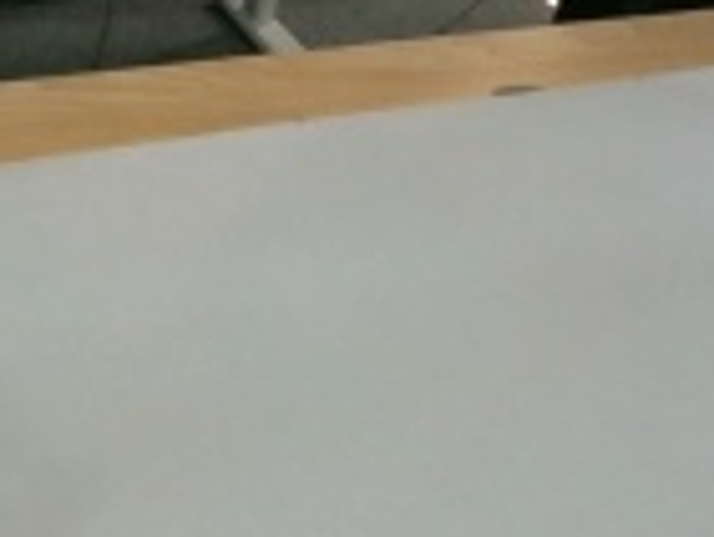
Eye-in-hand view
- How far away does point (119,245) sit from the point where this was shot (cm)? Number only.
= 37.5
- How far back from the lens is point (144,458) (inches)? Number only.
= 11.8
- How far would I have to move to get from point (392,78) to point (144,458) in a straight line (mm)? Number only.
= 313
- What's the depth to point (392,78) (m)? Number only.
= 0.563
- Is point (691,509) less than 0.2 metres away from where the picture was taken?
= No
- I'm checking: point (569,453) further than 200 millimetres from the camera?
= Yes
